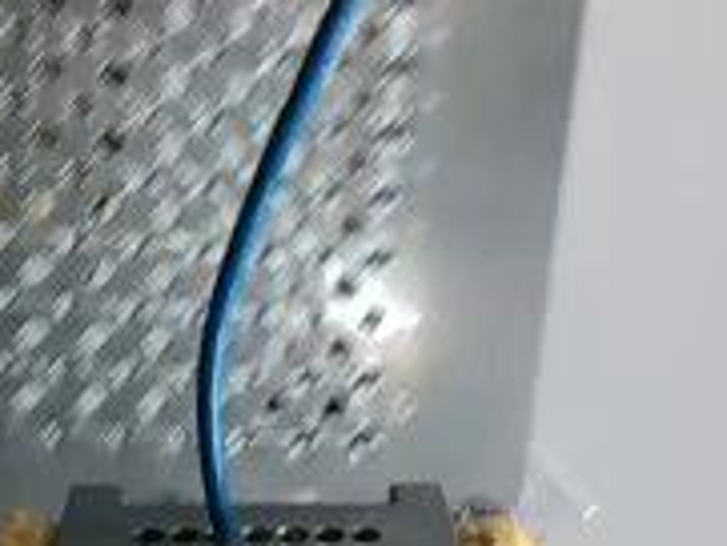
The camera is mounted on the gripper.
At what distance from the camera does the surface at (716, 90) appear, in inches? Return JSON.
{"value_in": 17.0}
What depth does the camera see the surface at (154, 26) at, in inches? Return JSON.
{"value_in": 14.7}
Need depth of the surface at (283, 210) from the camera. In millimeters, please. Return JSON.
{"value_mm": 390}
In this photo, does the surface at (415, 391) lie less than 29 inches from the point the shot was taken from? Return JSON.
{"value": true}
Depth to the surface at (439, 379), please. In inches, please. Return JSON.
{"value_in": 16.1}
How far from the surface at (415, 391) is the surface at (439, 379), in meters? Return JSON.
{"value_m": 0.009}
